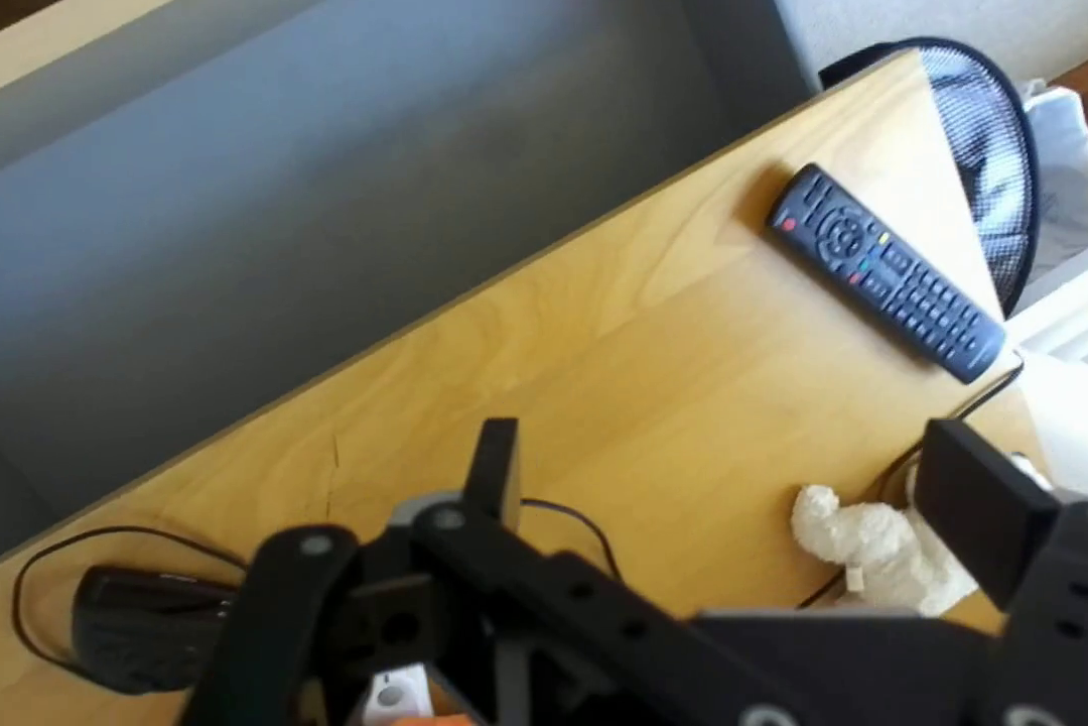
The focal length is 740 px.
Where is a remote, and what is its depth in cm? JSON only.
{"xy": [821, 220], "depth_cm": 47.4}
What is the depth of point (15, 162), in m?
0.59
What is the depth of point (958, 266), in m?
0.54
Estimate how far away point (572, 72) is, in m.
0.67
